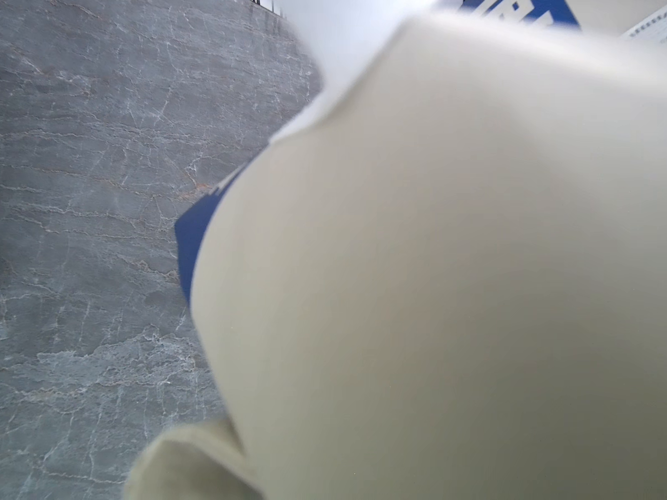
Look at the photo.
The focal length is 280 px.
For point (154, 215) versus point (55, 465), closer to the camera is point (55, 465).
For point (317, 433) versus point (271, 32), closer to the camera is point (317, 433).
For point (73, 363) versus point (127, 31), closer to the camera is point (73, 363).
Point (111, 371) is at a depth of nineteen centimetres.
